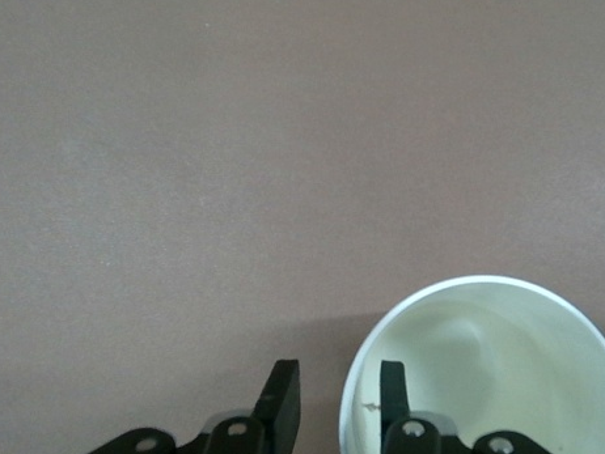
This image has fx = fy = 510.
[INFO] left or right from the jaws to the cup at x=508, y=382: Right
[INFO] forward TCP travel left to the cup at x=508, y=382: 3.5 centimetres
